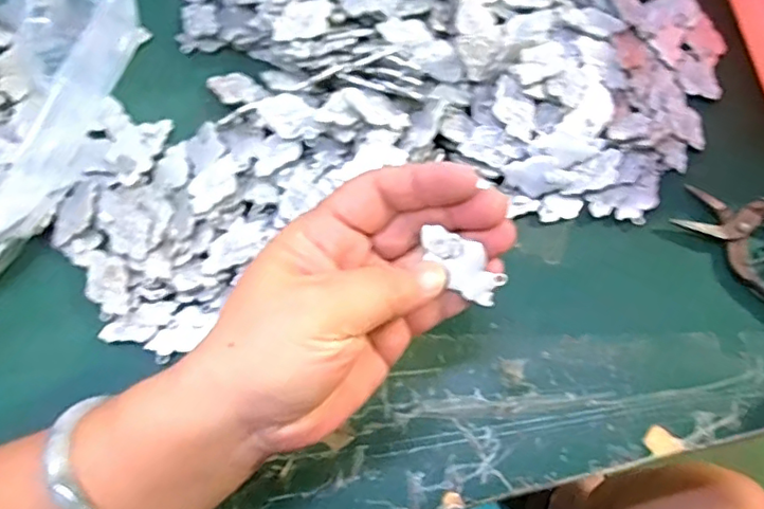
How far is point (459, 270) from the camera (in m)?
0.24
